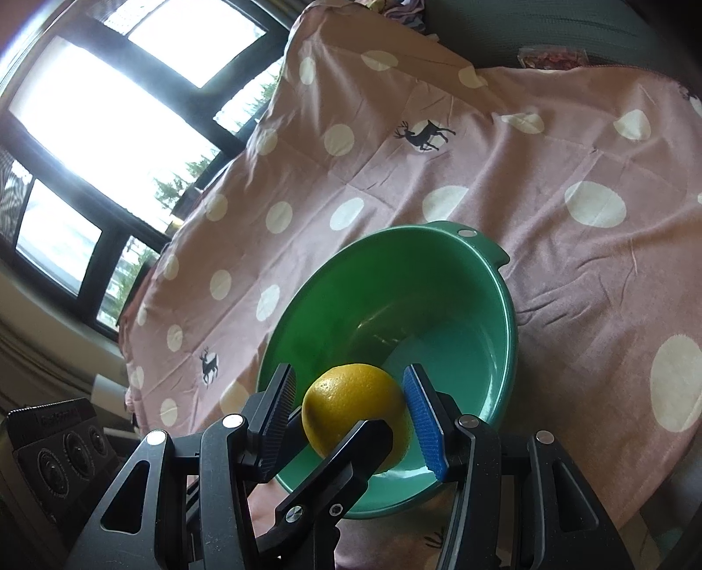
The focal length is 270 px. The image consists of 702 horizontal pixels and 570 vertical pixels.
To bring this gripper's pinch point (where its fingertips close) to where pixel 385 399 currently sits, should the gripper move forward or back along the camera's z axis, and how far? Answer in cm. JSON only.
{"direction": "back", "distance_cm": 1.9}

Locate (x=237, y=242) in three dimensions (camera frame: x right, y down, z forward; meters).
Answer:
(-0.239, -0.124, 0.536)

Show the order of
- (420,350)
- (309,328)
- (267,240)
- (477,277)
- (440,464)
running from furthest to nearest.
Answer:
(267,240)
(309,328)
(420,350)
(477,277)
(440,464)

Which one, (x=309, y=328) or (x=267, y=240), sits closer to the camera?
(x=309, y=328)

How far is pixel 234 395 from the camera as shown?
33.7 cm

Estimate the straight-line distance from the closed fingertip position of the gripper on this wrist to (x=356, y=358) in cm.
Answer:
11.9

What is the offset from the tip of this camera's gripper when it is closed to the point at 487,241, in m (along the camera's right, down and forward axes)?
(0.080, -0.071, 0.013)

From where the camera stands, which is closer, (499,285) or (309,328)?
(499,285)

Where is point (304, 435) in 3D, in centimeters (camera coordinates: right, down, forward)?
(-2.4, 7.2, 13.0)

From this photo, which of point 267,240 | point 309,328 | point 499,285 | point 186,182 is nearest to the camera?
point 499,285

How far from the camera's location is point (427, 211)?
11.46 inches

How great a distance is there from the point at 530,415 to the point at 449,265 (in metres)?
0.117

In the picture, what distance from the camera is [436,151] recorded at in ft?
1.162

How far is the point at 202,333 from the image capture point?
0.529 metres

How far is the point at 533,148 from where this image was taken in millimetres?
232

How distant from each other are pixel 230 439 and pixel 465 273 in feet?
0.524

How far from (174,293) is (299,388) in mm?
520

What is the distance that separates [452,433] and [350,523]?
0.137m

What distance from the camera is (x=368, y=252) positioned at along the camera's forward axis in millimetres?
218

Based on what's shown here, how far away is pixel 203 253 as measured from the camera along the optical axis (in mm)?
554

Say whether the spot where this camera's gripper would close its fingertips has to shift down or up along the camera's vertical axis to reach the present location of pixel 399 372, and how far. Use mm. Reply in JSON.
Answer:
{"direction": "down", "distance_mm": 23}

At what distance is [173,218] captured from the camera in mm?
1096

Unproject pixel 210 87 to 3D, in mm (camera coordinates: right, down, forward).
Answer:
(-600, -919, 781)

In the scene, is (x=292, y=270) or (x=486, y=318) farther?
(x=292, y=270)

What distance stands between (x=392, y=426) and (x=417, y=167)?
1.186 feet

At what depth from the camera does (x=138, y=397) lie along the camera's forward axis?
51.9 cm

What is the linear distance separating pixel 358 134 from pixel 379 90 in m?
0.095
